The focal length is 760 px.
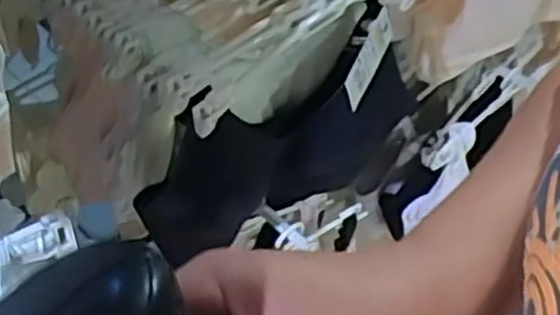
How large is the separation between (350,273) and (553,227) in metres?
0.066

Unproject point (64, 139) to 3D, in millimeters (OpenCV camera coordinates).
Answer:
(-225, -19, 785)

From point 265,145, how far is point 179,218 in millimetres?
121

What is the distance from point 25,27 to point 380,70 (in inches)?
21.34

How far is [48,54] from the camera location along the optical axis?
1163 mm

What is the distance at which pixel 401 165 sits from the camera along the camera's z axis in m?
1.217

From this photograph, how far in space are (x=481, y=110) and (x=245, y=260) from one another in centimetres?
92.9

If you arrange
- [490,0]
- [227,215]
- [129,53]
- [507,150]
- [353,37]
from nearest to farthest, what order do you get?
[507,150]
[129,53]
[227,215]
[353,37]
[490,0]

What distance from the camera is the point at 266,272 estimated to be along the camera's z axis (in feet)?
0.837

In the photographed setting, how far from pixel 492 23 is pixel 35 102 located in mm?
684

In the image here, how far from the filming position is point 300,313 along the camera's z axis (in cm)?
24.1

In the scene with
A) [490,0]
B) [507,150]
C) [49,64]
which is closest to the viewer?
[507,150]

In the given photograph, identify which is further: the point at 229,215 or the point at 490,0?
the point at 490,0

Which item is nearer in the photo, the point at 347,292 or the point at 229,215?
the point at 347,292

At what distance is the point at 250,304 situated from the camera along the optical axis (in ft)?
0.812

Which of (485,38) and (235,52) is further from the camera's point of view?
(485,38)

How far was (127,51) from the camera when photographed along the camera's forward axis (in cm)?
59.9

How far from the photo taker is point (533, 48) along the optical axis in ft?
3.686

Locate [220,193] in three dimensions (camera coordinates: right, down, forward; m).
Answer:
(-0.052, 0.032, 0.663)

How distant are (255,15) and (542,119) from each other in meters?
0.349

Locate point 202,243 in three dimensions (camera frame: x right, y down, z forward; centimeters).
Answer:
(-6.9, 7.6, 67.8)

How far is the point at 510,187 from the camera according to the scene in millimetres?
322

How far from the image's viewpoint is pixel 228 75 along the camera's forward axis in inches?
23.81
